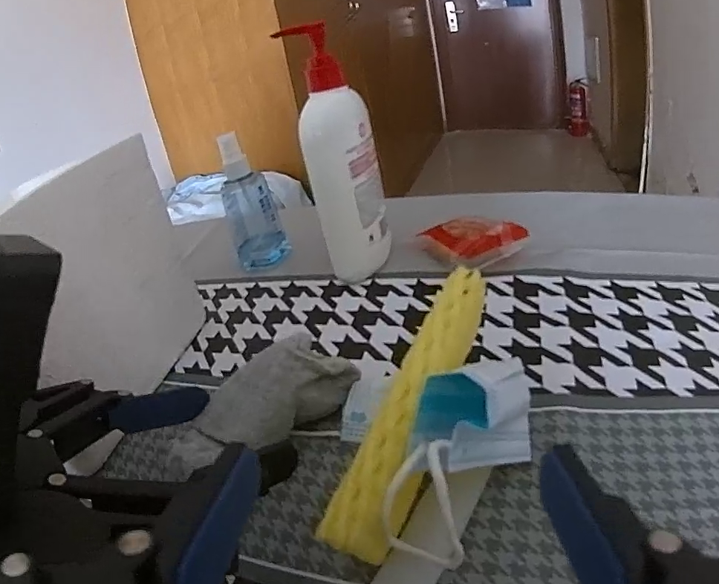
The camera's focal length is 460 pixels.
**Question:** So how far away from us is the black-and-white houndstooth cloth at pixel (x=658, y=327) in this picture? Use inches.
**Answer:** 9.5 in

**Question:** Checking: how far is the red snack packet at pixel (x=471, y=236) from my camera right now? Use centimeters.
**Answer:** 33.7 cm

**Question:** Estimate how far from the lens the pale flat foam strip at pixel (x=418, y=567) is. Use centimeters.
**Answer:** 15.1 cm

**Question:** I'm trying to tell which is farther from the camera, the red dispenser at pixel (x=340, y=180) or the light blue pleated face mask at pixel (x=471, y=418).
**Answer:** the red dispenser

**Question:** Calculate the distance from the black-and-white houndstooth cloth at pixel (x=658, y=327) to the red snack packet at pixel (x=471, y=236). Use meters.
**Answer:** 0.154 m

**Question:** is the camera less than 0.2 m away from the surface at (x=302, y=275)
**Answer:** no

